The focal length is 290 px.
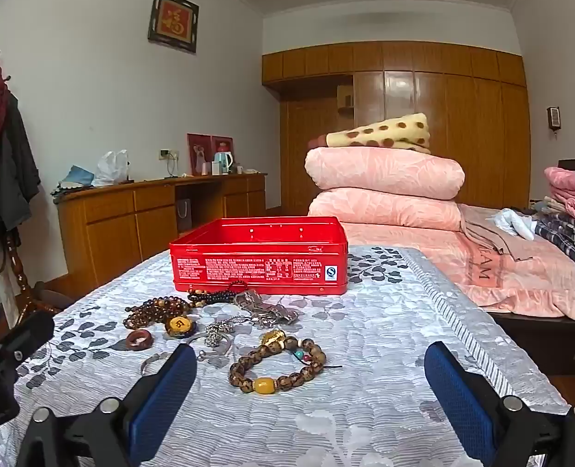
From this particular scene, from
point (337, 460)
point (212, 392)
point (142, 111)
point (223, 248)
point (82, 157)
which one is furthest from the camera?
point (142, 111)

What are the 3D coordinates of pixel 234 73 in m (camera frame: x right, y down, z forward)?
(-0.708, -2.085, 3.217)

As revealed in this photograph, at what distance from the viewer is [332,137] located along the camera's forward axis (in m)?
1.187

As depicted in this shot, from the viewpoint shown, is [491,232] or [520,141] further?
[520,141]

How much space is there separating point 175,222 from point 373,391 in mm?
2063

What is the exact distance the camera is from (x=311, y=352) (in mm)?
227

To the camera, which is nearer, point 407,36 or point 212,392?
point 212,392

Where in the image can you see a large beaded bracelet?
(278, 366)

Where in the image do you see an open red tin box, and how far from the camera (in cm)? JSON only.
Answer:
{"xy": [263, 260], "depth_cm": 36.0}

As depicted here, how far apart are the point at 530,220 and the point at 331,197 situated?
992 mm

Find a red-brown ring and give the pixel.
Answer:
(138, 339)

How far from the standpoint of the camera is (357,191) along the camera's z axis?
1119 mm

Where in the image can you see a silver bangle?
(155, 358)

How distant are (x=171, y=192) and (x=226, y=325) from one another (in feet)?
6.237

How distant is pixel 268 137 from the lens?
4163mm

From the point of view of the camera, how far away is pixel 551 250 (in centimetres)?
70.6

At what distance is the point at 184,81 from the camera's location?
250.0 cm

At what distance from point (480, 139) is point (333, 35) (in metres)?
2.414

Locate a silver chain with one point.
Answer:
[218, 332]

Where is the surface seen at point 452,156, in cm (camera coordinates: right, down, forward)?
(198.7, -99.7, 297.0)

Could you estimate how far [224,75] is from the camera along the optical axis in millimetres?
3060

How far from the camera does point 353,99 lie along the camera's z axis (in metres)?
3.433

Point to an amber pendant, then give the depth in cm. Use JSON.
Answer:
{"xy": [180, 326], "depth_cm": 27.5}
